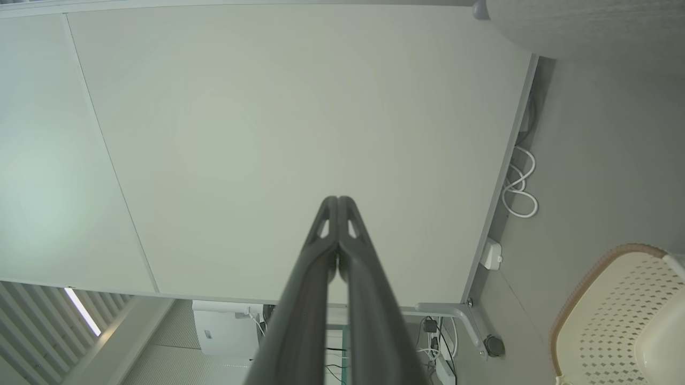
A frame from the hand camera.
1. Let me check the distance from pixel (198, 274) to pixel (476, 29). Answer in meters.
I get 1.144 m.
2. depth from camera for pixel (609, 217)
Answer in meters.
Roughly 0.493 m.
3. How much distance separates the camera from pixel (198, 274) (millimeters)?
About 956 mm.
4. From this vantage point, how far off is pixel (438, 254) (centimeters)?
Maybe 88.5 cm.
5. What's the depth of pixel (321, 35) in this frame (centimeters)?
Pixel (321, 35) sits about 60.6 cm away.
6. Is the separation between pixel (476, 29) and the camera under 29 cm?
No
